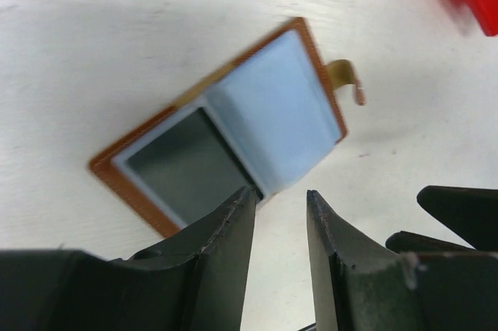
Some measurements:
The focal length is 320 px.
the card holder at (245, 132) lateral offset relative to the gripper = left: 2.5 centimeters
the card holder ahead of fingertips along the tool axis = 6.4 centimeters
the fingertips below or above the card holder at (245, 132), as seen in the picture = below
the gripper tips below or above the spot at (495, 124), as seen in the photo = below
